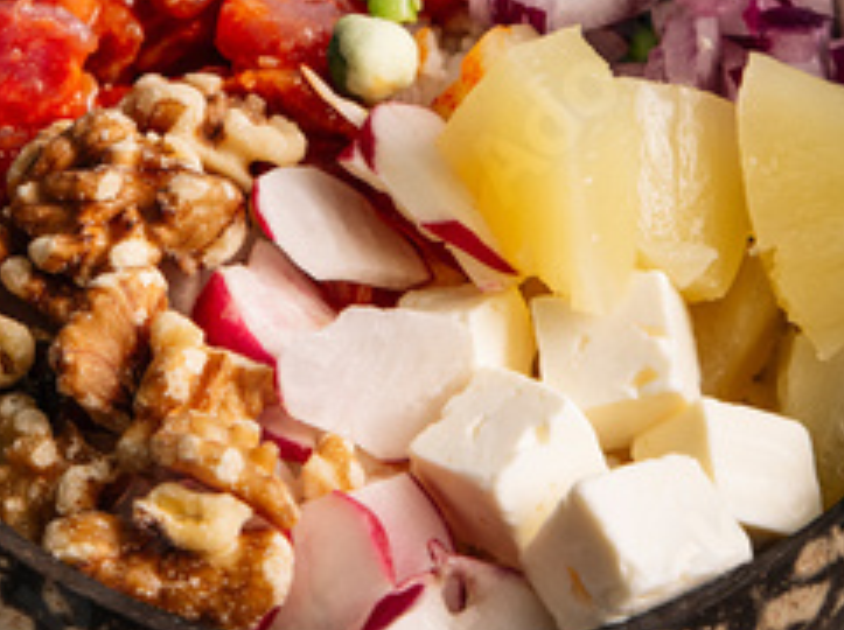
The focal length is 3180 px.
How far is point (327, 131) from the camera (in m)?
0.383
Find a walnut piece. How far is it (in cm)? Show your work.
Position in the image: (180, 568)
Opposite edges: (43, 540), (288, 589)
Apparent span = √((288 - 43)² + (589 - 540)²) = 250 px
Actual span ≈ 2.6 cm
Distance from the camera = focal length · actual span / apparent span = 3180 · 2.6 / 250 = 33.1 cm
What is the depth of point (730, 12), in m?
0.389
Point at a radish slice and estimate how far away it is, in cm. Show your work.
Position in the image: (376, 376)
Opposite edges: (281, 393), (471, 358)
Apparent span = √((471 - 281)² + (393 - 358)²) = 193 px
Actual span ≈ 2.1 cm
Distance from the camera = focal length · actual span / apparent span = 3180 · 2.1 / 193 = 34.6 cm
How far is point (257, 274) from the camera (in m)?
0.367
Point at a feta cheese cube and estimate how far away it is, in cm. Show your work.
Position in the image: (632, 544)
Opposite edges: (534, 586), (723, 502)
Apparent span = √((723 - 534)² + (586 - 502)²) = 207 px
Actual span ≈ 2.2 cm
Distance from the camera = focal length · actual span / apparent span = 3180 · 2.2 / 207 = 33.8 cm
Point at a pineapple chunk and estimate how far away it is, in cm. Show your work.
Position in the image: (551, 166)
Opposite edges: (520, 47), (593, 313)
Apparent span = √((593 - 520)² + (313 - 47)²) = 276 px
Actual span ≈ 3.1 cm
Distance from the camera = focal length · actual span / apparent span = 3180 · 3.1 / 276 = 35.7 cm
